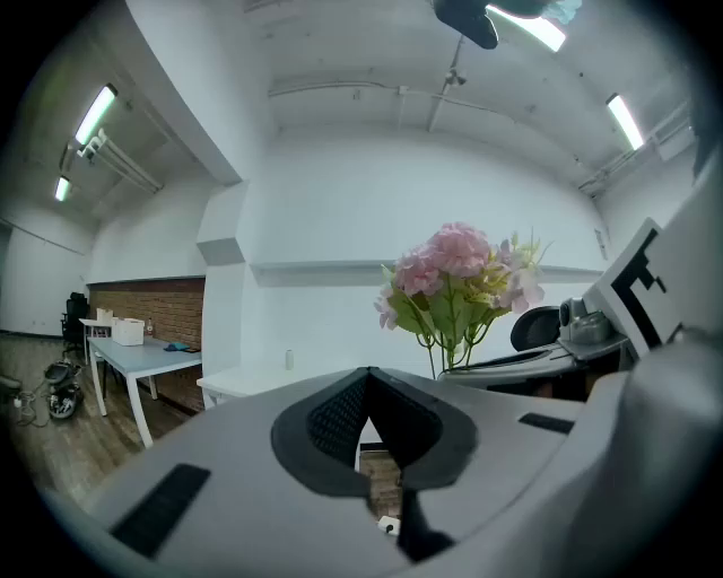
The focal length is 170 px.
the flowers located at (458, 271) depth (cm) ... 10
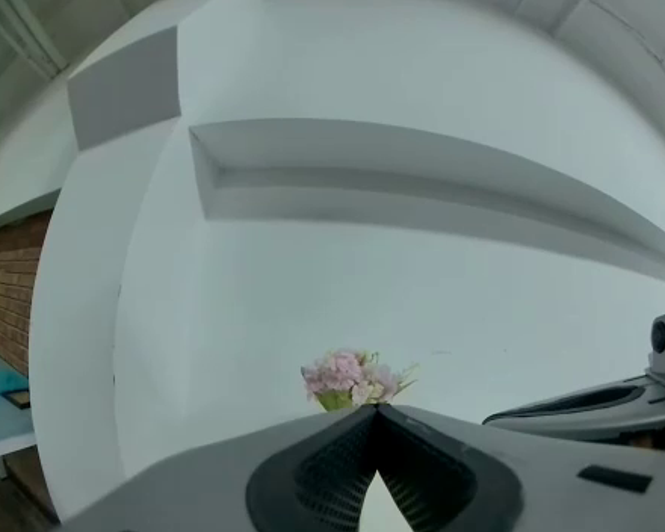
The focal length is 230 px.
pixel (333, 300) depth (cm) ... 47
